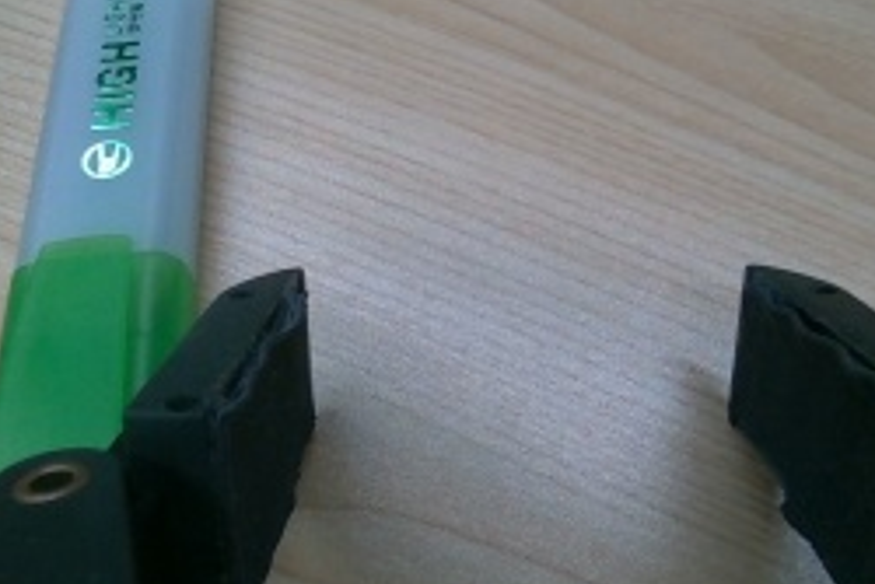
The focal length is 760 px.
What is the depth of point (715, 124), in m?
0.135
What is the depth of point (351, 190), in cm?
12.8
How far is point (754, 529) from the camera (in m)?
0.099
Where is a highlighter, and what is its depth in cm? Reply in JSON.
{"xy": [99, 309], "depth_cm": 10.0}
